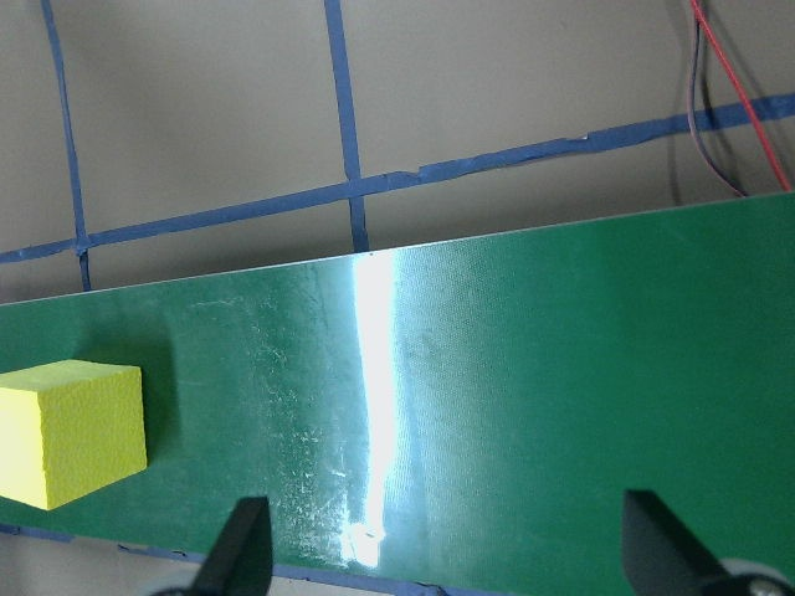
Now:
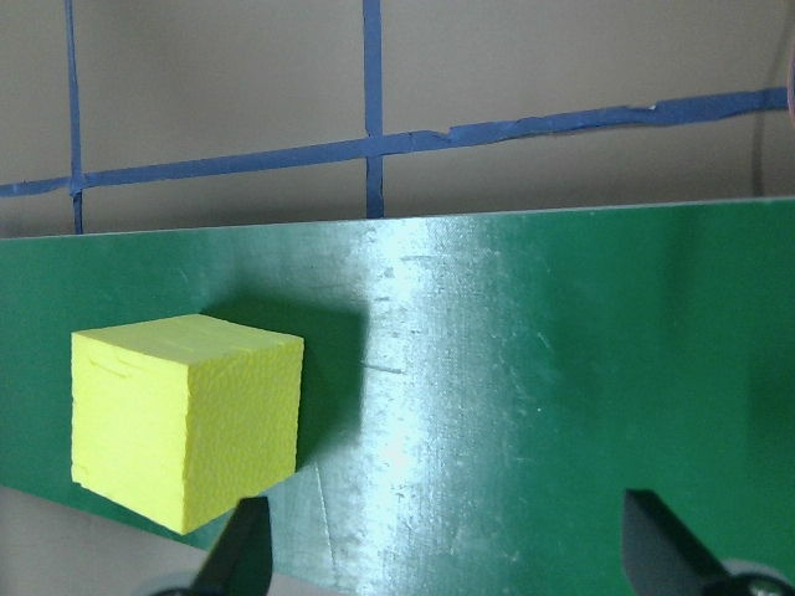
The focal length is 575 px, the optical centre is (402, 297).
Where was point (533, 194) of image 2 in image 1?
[495, 218]
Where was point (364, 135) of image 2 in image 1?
[345, 180]
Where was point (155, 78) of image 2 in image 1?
[150, 144]
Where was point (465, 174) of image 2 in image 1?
[435, 206]
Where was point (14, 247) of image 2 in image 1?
[35, 307]
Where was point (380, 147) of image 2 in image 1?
[360, 188]
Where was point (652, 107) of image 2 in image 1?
[585, 137]
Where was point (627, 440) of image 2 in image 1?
[589, 412]
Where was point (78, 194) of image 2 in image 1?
[84, 253]
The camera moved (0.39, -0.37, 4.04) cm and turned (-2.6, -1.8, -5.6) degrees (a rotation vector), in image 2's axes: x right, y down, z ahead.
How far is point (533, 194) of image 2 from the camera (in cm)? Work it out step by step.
In image 1: (495, 218)
Lens distortion: small
Without the rotation = (495, 218) rotated by (2.6, 1.8, 5.6) degrees = (523, 201)
Parallax in x = 523 - 533 = -10 px
Pixels from centre = 523 - 402 = 121 px
Depth = (focal length × move right - pixels from centre × move ahead) / parallax = (575 × 0.39 - 121 × 4.04) / (-10) = (224.25 - 488.84) / (-10) = -264.59 / (-10) = 26.5 cm
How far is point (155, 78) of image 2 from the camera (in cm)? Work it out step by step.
In image 1: (150, 144)
Lens distortion: small
Without the rotation = (150, 144) rotated by (2.6, 1.8, 5.6) degrees = (185, 95)
Parallax in x = 185 - 155 = 30 px
Pixels from centre = 185 - 402 = -217 px
Depth = (focal length × move right - pixels from centre × move ahead) / parallax = (575 × 0.39 - (-217) × 4.04) / 30 = (224.25 - (-876.68)) / 30 = 1100.93 / 30 = 36.7 cm
